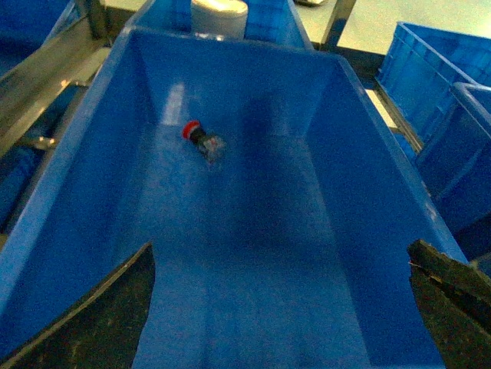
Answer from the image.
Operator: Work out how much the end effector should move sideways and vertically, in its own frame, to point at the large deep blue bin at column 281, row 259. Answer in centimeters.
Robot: Right 3.3 centimeters and down 23.4 centimeters.
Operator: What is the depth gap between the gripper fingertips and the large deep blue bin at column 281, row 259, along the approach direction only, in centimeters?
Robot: About 24.9 centimeters.
